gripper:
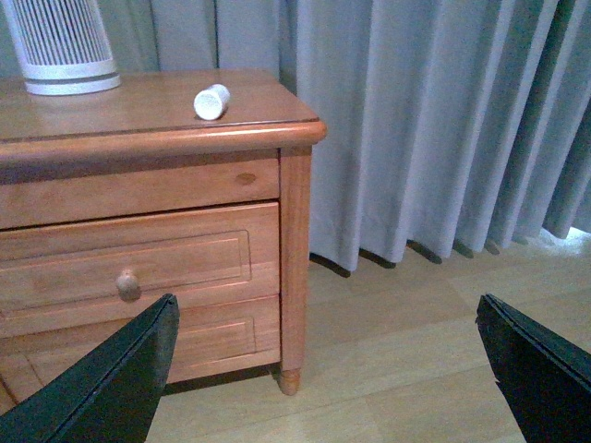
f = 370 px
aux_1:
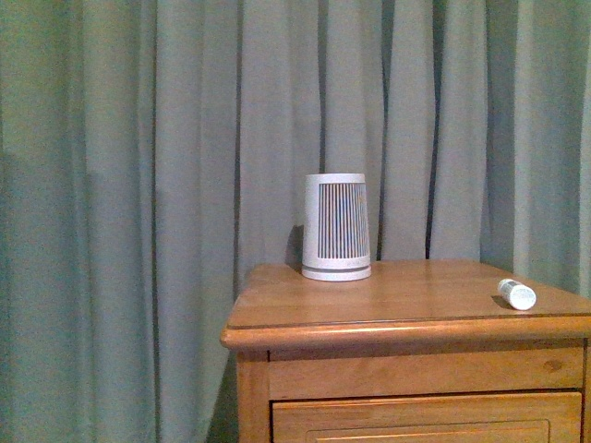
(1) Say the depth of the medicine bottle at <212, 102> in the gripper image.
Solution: About 390 millimeters.
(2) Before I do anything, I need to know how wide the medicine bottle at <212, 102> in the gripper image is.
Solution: Roughly 32 millimeters.
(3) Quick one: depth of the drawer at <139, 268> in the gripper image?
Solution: Looks like 448 millimeters.
